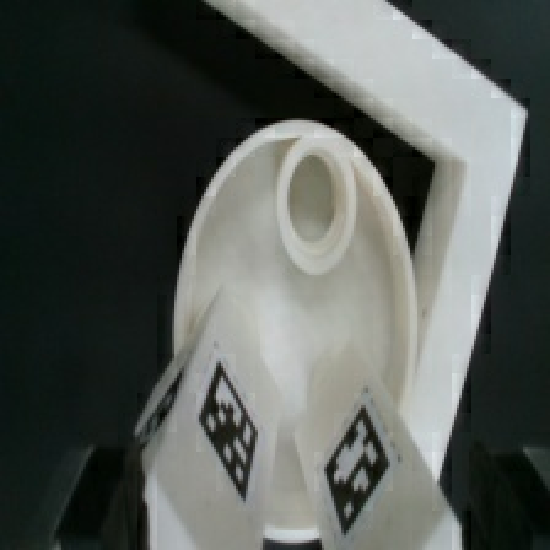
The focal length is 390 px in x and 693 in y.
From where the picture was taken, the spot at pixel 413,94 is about 15.5 cm away.
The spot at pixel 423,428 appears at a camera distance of 16.8 cm.
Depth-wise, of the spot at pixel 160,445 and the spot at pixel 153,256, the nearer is the spot at pixel 160,445.
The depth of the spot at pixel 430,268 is 17.2 cm.
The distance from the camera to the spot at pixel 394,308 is 17.7 cm.
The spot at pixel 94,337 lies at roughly 18.7 cm from the camera.
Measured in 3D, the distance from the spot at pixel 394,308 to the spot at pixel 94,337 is 14.2 cm.
